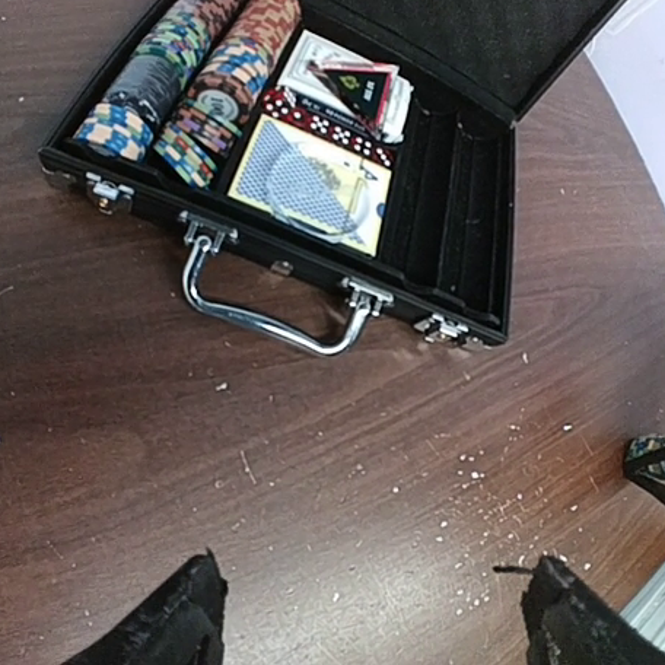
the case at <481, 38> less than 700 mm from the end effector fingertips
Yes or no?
yes

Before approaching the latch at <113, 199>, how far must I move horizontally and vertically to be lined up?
left: 130 mm; up: 58 mm

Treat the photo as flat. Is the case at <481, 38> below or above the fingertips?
above

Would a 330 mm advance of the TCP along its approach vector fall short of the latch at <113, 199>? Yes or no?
no

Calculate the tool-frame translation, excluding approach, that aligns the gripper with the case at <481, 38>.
right: 84 mm; up: 160 mm

